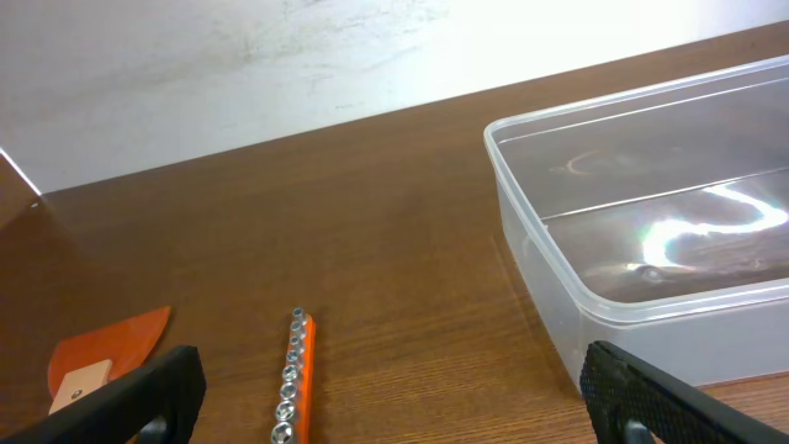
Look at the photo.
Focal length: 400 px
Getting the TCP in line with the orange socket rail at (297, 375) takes 3 inches to the left and 5 inches down.
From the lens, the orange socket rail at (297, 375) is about 11 inches away.
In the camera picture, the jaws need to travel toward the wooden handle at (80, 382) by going down.
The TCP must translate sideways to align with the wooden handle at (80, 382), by 10 inches to the left.
